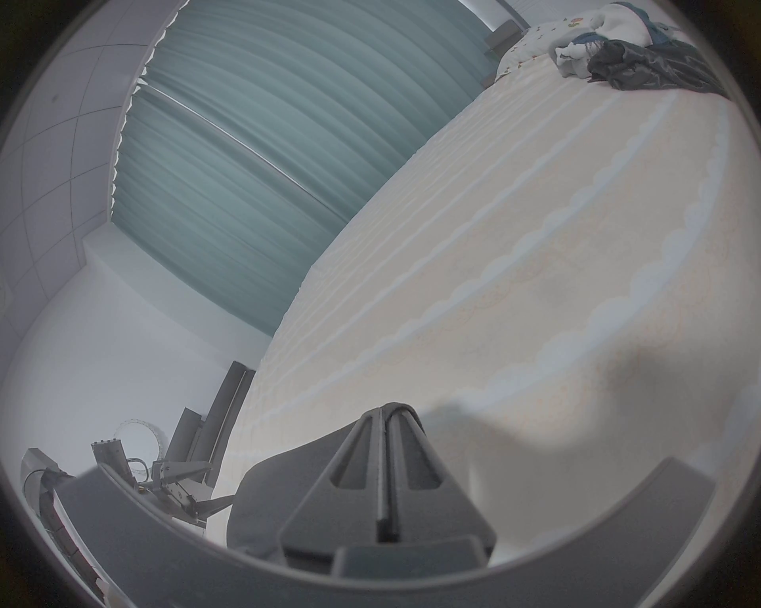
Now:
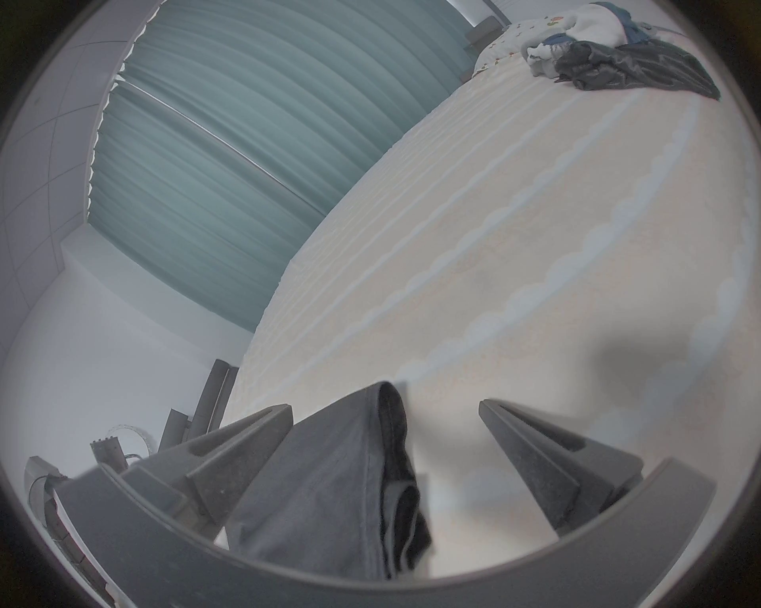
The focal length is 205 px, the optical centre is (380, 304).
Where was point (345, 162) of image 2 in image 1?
[367, 168]
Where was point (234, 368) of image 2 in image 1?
[251, 371]
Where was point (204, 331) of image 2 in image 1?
[223, 332]
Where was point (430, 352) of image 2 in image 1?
[490, 380]
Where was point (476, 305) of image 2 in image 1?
[549, 323]
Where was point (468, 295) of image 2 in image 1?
[536, 309]
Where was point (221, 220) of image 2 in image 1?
[243, 224]
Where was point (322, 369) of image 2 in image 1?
[346, 387]
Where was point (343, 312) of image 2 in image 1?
[371, 323]
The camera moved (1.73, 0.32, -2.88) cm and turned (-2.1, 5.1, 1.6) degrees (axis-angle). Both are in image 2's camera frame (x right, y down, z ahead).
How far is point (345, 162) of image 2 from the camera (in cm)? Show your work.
Same point in image 1: (367, 168)
Lens distortion: too large to triangulate
Depth ≈ 118.1 cm
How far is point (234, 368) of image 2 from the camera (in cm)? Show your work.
Same point in image 1: (251, 371)
Lens distortion: too large to triangulate
Depth ≈ 180.4 cm
